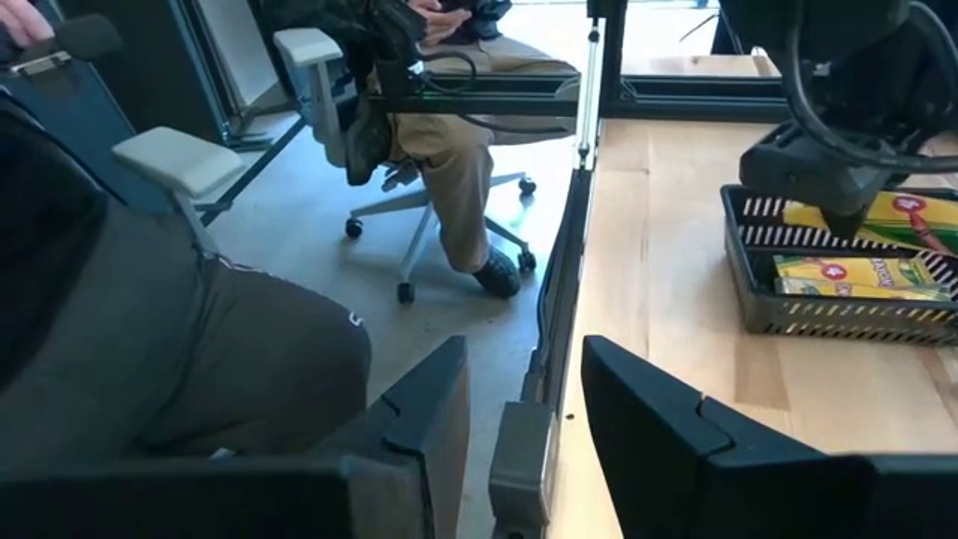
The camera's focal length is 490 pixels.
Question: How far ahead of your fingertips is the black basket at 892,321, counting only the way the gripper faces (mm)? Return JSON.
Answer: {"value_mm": 165}

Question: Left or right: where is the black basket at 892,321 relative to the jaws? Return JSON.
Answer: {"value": "right"}

